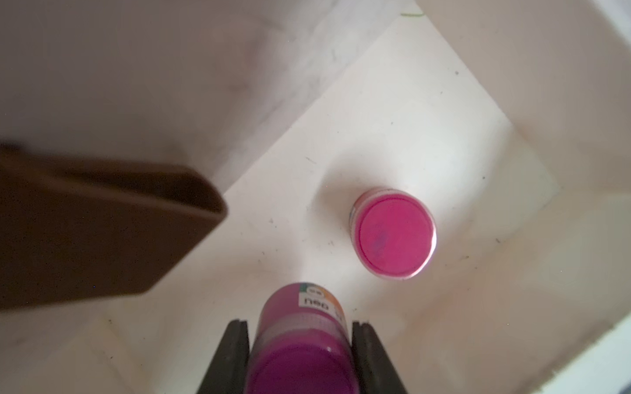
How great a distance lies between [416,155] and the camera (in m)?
0.147

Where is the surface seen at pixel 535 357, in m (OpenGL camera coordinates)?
(0.069, -0.047, -0.096)

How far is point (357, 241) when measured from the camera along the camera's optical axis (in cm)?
11.9

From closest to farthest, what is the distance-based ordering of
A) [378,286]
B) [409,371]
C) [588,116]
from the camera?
[588,116] → [409,371] → [378,286]

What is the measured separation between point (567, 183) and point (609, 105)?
5.5 cm

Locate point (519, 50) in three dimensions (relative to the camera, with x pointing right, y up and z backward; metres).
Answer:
(0.078, 0.053, -0.110)

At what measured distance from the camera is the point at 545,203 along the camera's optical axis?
147 mm

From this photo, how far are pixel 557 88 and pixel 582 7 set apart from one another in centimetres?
3.2

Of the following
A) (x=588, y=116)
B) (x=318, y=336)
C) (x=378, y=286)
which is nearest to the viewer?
(x=318, y=336)

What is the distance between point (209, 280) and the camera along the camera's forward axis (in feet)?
0.518

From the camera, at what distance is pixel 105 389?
0.149 meters

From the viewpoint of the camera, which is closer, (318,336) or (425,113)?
(318,336)

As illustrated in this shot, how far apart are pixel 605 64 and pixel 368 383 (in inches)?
4.39

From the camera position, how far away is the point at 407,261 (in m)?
0.117

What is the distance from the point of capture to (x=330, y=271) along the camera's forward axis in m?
0.155

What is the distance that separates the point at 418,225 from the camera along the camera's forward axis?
116 mm

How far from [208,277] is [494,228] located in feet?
0.488

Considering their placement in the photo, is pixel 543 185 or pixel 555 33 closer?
pixel 555 33

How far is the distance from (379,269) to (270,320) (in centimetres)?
5.2

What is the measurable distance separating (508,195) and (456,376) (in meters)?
0.084

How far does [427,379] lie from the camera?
123mm

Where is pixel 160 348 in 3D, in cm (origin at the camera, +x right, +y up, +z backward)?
(-8.3, -7.5, -16.2)

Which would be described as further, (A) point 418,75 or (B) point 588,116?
(A) point 418,75
